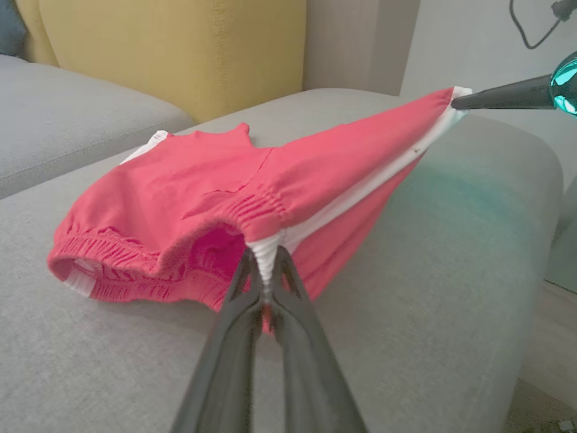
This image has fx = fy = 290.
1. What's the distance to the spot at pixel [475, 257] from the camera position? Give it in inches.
11 in
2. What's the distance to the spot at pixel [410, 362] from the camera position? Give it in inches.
8 in
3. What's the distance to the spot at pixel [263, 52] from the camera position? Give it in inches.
26 in
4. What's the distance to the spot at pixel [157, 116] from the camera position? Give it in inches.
24 in
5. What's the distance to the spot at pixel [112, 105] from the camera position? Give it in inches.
24 in
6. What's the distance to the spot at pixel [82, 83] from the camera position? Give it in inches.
32 in
